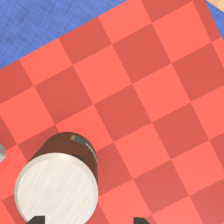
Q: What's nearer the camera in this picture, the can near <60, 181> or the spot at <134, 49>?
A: can near <60, 181>
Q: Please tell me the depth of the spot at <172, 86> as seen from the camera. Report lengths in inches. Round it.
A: 13
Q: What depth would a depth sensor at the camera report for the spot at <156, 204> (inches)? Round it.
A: 13
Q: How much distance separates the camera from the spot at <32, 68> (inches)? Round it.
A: 12
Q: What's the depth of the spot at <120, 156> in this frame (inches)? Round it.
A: 13
